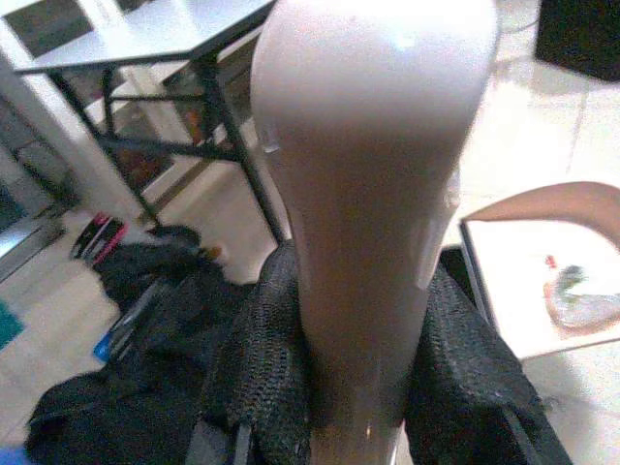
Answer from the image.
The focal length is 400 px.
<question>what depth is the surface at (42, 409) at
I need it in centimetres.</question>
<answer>The surface at (42, 409) lies at roughly 63.2 cm from the camera.</answer>
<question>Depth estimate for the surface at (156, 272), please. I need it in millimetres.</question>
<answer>The depth of the surface at (156, 272) is 930 mm.</answer>
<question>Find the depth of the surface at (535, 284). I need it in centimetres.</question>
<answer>Looking through the camera, the surface at (535, 284) is about 57.5 cm away.</answer>
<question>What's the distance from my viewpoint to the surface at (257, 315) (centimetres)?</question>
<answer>The camera is separated from the surface at (257, 315) by 6.4 cm.</answer>
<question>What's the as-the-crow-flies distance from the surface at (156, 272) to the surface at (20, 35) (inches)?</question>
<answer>The 3D distance between the surface at (156, 272) and the surface at (20, 35) comes to 35.6 in.</answer>
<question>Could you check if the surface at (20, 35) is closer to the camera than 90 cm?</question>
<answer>No.</answer>
